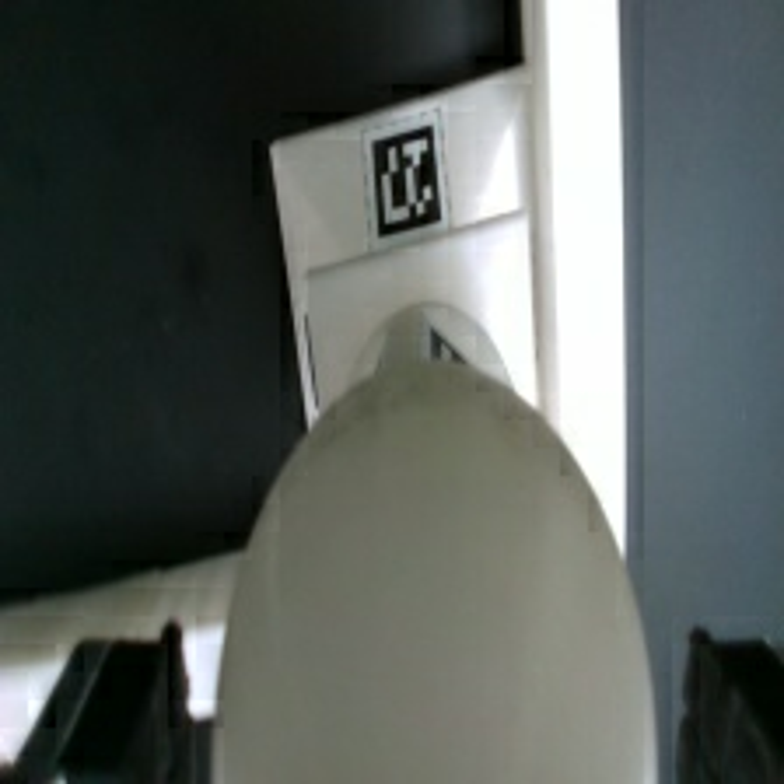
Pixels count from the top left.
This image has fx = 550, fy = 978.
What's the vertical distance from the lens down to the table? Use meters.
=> 0.195
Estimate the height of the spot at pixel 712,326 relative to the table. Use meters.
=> 0.000
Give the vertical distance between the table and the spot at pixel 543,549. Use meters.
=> 0.133
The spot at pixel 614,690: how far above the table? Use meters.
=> 0.138
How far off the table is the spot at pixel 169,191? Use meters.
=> 0.000
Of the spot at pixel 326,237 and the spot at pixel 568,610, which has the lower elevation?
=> spot at pixel 326,237
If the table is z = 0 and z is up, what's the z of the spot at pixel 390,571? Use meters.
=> 0.134
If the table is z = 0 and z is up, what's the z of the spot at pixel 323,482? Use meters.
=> 0.128
